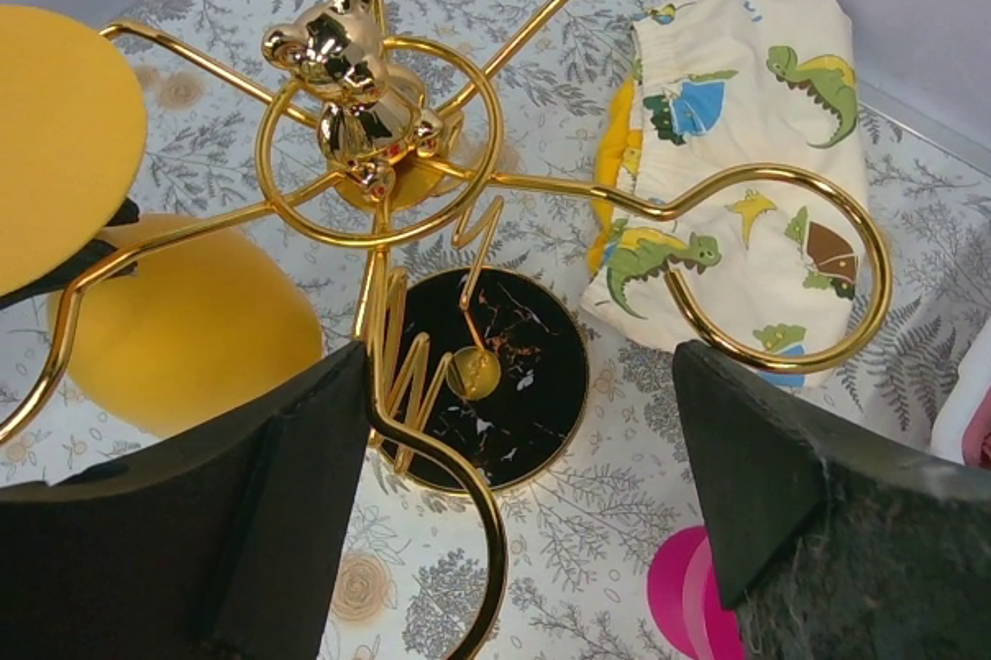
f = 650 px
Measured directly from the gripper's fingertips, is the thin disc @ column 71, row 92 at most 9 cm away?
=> No
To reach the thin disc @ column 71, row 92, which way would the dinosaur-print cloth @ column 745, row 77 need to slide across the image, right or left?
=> Left
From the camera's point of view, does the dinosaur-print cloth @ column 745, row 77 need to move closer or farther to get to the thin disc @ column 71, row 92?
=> Closer
